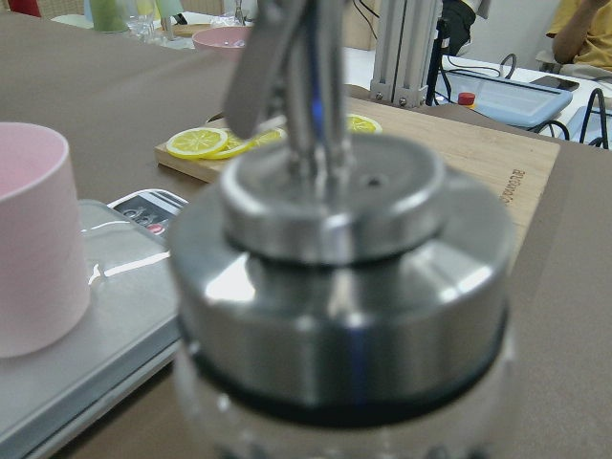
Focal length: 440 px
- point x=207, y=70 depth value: 67.9 cm
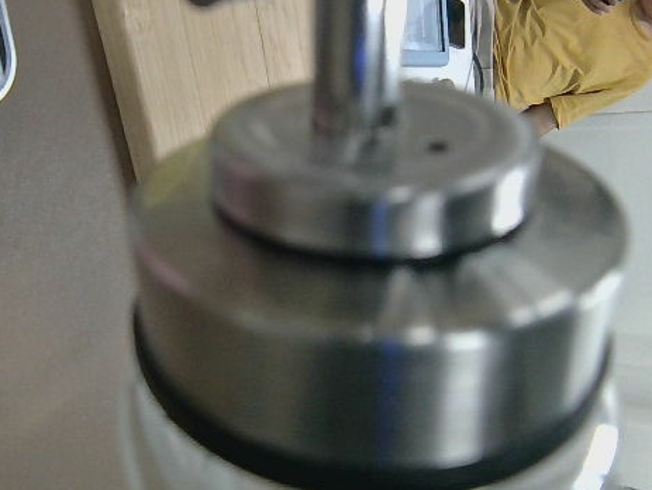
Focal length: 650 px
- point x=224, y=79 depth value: 34.4 cm
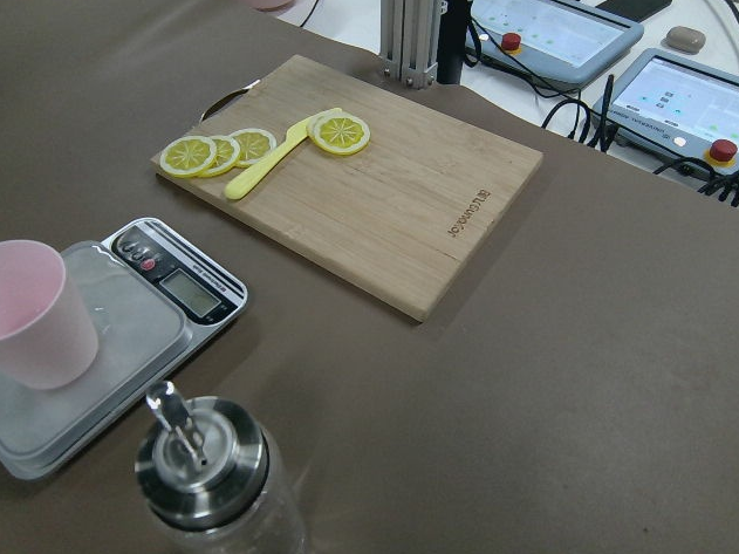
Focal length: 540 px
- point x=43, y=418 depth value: 36.4 cm
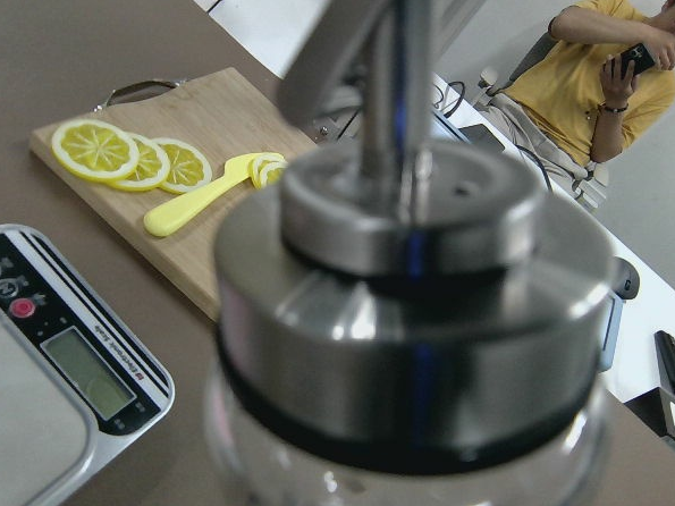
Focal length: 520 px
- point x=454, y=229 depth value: 20.6 cm
